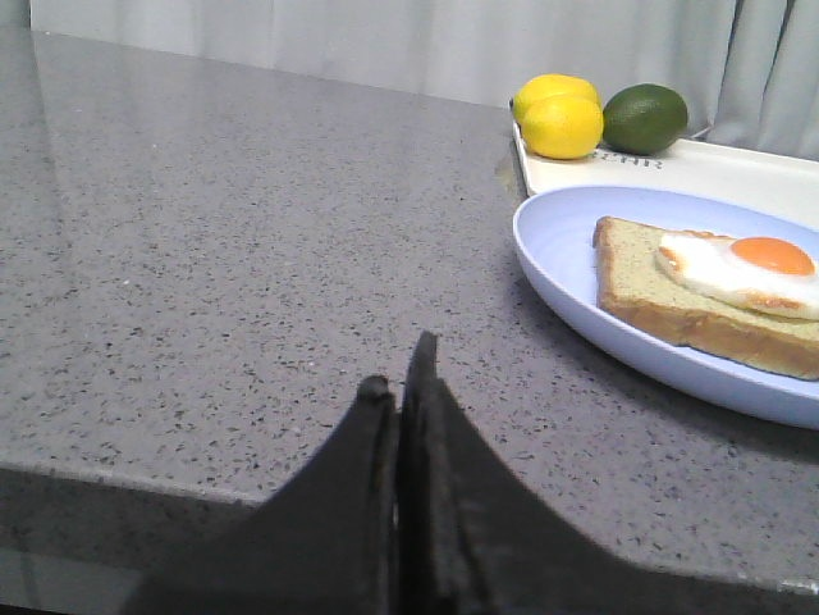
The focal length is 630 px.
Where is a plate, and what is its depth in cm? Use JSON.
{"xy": [553, 224], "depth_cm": 37.7}
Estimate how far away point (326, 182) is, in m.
0.44
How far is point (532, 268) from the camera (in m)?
0.28
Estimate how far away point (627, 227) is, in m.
0.37
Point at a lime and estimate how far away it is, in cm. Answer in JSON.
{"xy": [646, 115], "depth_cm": 58.5}
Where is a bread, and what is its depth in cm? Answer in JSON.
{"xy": [635, 291], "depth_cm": 29.1}
